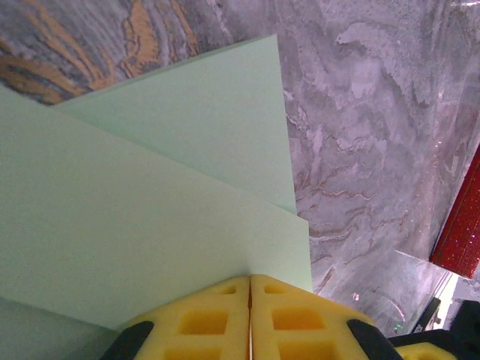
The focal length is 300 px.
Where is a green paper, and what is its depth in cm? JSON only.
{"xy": [114, 230], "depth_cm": 5.8}
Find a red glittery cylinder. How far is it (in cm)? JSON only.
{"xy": [457, 250], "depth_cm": 30.3}
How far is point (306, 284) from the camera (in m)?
0.12
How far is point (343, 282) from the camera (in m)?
0.15
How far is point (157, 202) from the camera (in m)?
0.06
